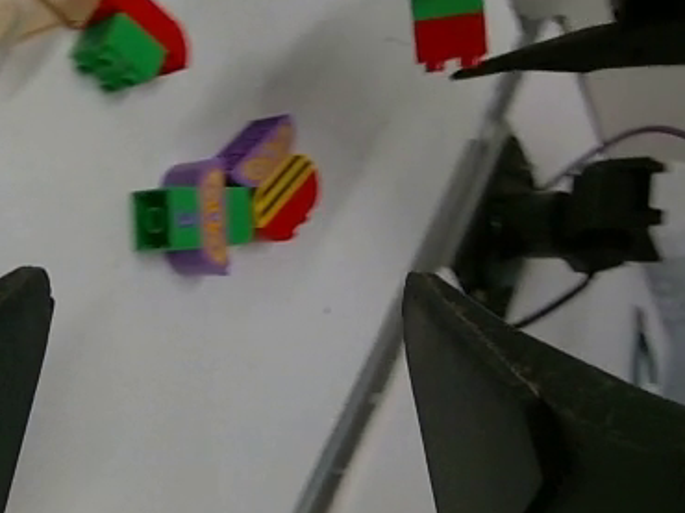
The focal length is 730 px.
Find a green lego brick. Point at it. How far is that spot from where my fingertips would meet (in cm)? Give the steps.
Where the fingertips would meet: at (222, 287), depth ≈ 14.9 cm
Green lego brick: at (117, 50), depth ≈ 34.7 cm
Ahead = object depth − fingertip depth = 34.7 − 14.9 = 19.8 cm
Right of the fingertips ≈ -5.7 cm
Down from the fingertips ≈ -9.0 cm
Total distance = √(ahead² + right² + down²) = √(19.8² + (-5.7)² + (-9.0)²) = 22.5 cm
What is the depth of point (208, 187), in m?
0.382
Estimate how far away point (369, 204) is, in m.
0.546
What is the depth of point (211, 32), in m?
0.437
